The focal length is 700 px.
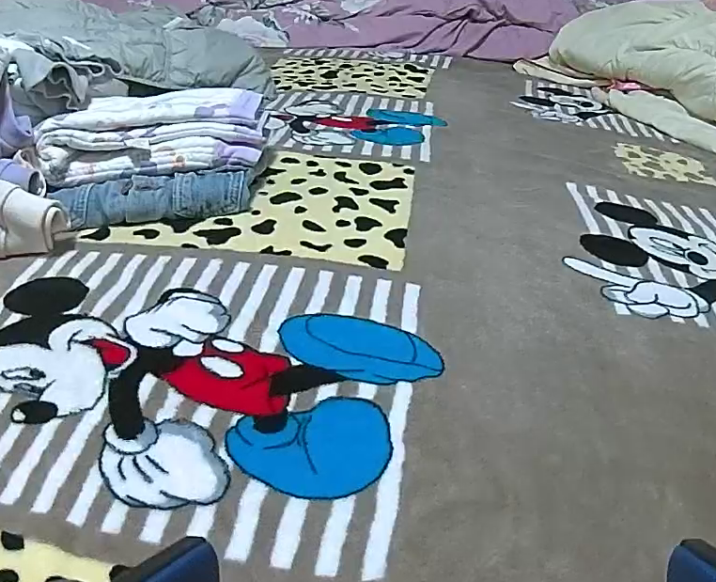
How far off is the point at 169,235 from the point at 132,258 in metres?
0.050

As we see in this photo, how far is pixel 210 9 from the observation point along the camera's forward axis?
1.445m

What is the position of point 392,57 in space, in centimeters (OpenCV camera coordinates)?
(5.9, -46.5, 134.3)

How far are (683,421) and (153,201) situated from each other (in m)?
0.493

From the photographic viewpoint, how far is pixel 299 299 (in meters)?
0.530

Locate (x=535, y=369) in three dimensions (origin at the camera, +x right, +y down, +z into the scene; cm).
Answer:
(12.1, 5.3, 46.8)

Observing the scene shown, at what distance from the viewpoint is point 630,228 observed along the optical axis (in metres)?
0.687

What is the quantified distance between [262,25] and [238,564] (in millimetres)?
1307

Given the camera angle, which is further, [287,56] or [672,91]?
[287,56]

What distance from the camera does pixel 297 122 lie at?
0.942 metres

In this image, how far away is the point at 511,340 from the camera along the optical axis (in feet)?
1.638

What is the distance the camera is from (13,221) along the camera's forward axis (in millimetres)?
558

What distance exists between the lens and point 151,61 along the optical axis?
961 millimetres

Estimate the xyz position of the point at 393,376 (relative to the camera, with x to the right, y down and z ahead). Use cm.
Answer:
(2.3, 5.5, 45.3)

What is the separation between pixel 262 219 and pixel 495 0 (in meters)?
1.058

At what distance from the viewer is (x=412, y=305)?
0.534 m

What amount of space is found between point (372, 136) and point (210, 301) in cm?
43.9

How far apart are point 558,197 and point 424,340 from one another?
33.4 centimetres

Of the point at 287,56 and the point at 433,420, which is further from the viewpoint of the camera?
the point at 287,56

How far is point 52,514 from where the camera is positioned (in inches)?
13.28

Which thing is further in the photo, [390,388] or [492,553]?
[390,388]

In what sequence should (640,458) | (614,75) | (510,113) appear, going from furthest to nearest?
(614,75) → (510,113) → (640,458)

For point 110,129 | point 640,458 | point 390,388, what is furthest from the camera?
point 110,129
